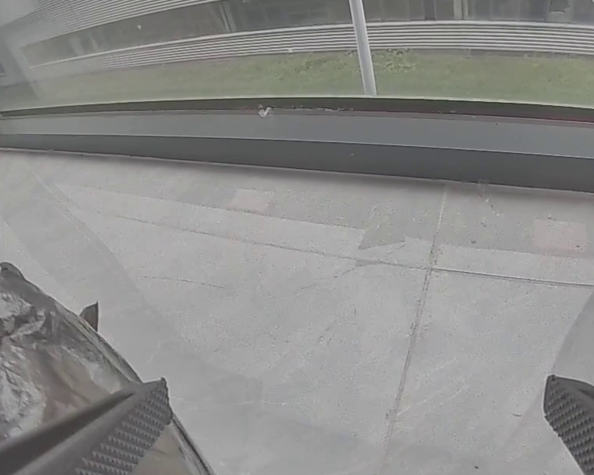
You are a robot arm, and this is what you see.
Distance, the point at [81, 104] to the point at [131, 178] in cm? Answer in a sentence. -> distance from the point at [81, 104] to the point at [131, 178] is roughly 27.8 cm
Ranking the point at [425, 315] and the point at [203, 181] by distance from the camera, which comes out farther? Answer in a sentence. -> Checking the point at [425, 315] against the point at [203, 181], the farther from the camera turns out to be the point at [203, 181].
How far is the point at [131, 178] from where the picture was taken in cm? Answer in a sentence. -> The point at [131, 178] appears at a camera distance of 58.0 cm.
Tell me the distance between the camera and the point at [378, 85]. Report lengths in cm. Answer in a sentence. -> Measured from the camera, the point at [378, 85] is 45.2 cm away.
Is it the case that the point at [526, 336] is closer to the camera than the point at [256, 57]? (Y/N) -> Y.
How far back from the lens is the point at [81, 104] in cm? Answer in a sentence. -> Relative to the camera, the point at [81, 104] sits at a depth of 71.6 cm.
